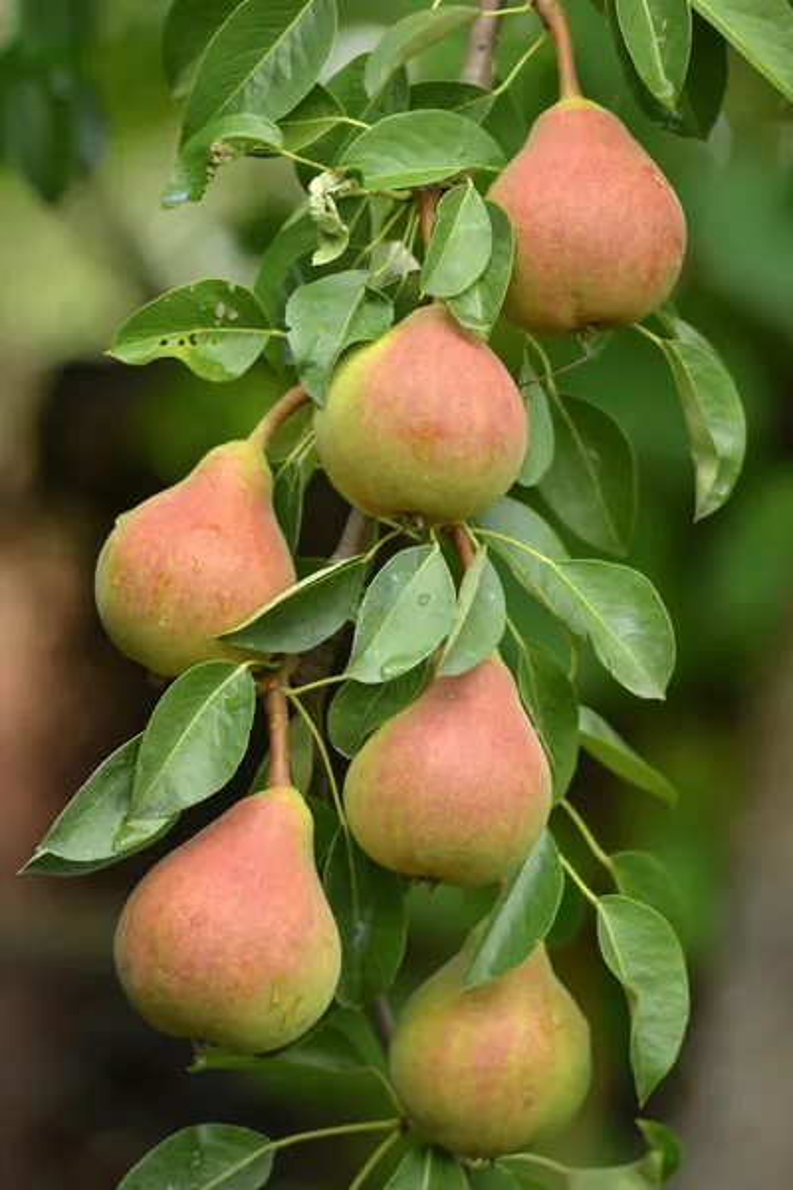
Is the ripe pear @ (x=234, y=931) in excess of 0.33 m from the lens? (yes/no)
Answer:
Yes
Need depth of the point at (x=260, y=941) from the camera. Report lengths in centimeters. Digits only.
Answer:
76.6
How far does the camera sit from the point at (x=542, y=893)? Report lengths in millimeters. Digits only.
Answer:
838
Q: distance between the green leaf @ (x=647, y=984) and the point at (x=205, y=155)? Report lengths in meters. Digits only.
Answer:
0.300
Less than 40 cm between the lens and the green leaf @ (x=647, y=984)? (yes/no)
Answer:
No
